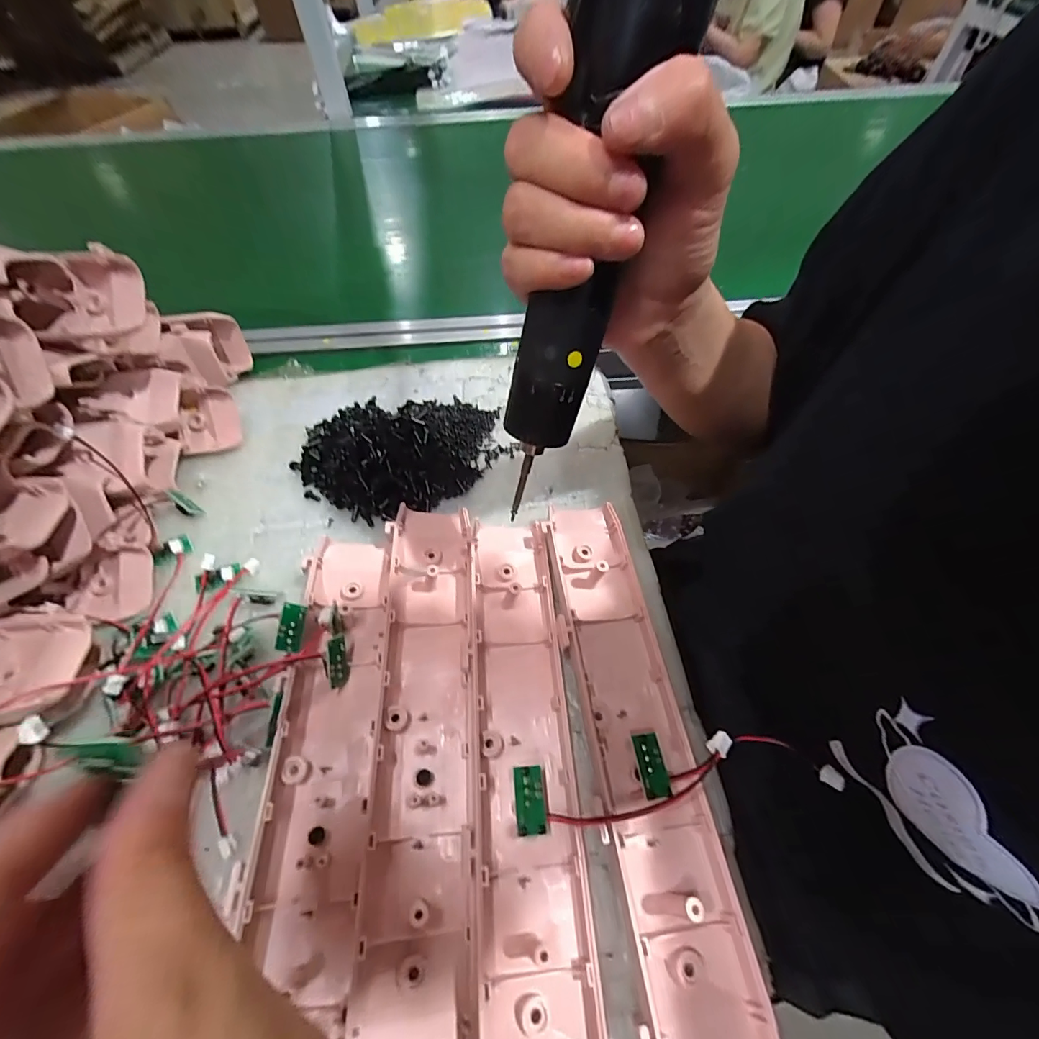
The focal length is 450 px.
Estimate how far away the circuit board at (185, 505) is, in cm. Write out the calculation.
Edges: (169, 490), (198, 517)
Physical size ~ 3.0 cm
Size in pixels = sqrt((198 - 169)**2 + (517 - 490)**2) = 40 px
Depth = focal length * physical size / size in pixels = 450 * 3.0 / 40 = 33.8 cm
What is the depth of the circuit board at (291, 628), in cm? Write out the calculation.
Edges: (295, 603), (286, 654)
Physical size ~ 3.0 cm
Size in pixels = sqrt((295 - 286)**2 + (654 - 603)**2) = 52 px
Depth = focal length * physical size / size in pixels = 450 * 3.0 / 52 = 26.0 cm
